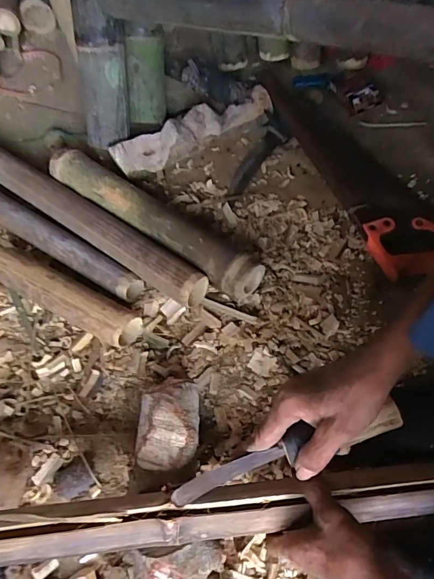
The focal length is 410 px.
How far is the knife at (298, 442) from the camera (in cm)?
39.2
